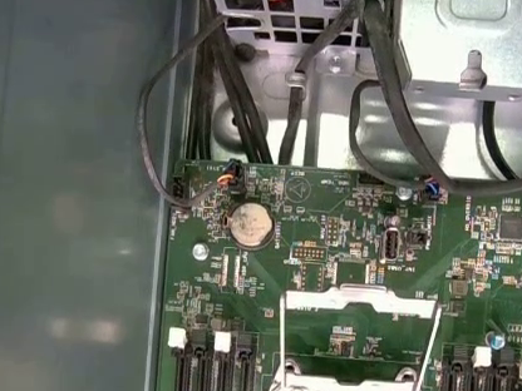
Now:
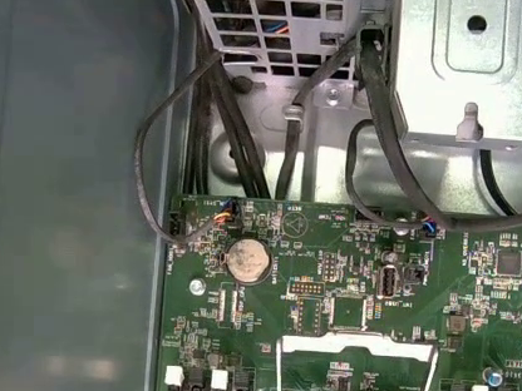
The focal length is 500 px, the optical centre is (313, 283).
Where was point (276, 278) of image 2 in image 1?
[279, 243]
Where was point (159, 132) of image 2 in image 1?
[163, 95]
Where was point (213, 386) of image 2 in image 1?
[217, 348]
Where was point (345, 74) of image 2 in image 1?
[348, 40]
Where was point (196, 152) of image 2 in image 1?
[199, 119]
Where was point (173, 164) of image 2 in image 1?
[176, 130]
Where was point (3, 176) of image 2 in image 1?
[9, 108]
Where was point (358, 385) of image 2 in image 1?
[360, 349]
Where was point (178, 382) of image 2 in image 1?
[182, 345]
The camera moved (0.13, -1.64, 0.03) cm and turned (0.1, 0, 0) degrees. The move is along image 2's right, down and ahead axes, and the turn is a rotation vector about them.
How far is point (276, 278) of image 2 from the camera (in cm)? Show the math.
Match in image 1: (279, 243)
Lens distortion: small
Corrected for the turn = (279, 243) rotated by (-0.1, 0, 0) degrees = (279, 244)
Disparity in y = 244 - 278 = -34 px
Pixels from centre = 244 - 283 = -39 px
Depth = (focal length · move down - pixels from centre · move ahead) / disparity = (500 · (-1.64) - (-39) · 0.03) / (-34) = (-820 - (-1.17)) / (-34) = -818.83 / (-34) = 24.1 cm
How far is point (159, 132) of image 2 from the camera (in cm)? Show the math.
Match in image 1: (163, 95)
Lens distortion: small
Corrected for the turn = (163, 95) rotated by (-0.1, 0, 0) degrees = (163, 96)
Disparity in y = 96 - 132 = -36 px
Pixels from centre = 96 - 283 = -187 px
Depth = (focal length · move down - pixels from centre · move ahead) / disparity = (500 · (-1.64) - (-187) · 0.03) / (-36) = (-820 - (-5.61)) / (-36) = -814.39 / (-36) = 22.6 cm
